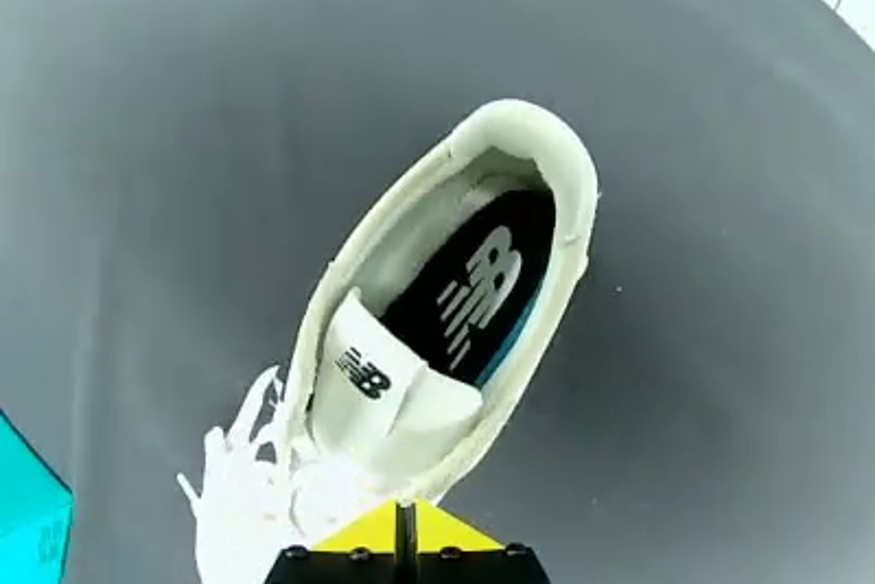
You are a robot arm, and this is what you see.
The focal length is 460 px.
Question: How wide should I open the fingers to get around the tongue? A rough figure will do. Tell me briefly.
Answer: 48 mm wide.

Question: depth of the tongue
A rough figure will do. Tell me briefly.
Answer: 136 mm or so.

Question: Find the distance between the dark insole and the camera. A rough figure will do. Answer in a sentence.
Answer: It's 192 mm away.

